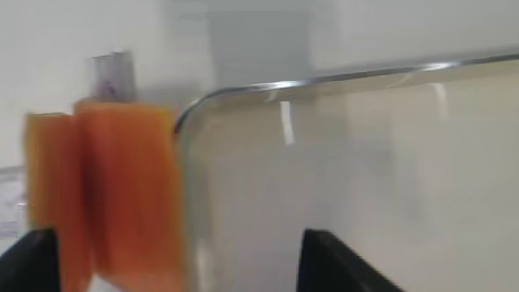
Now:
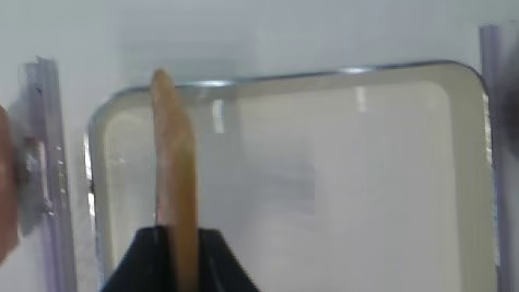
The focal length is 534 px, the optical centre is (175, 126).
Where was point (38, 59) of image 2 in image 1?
[111, 55]
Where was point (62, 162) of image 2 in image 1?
hidden
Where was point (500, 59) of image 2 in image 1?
out of view
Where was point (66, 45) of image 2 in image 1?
[142, 35]
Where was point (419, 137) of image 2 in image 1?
out of view
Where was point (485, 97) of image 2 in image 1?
out of view
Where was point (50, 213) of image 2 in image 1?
hidden
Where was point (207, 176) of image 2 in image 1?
[316, 193]
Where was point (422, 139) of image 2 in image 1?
out of view
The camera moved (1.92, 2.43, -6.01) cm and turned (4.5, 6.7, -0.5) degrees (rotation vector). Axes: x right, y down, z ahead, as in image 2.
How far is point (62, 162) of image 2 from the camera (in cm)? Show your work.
Match in image 1: hidden, so can't triangulate
Depth by eye ≈ 31.8 cm
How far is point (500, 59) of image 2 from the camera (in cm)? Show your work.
Match in image 1: out of view, so can't triangulate
Depth by eye ≈ 35.9 cm
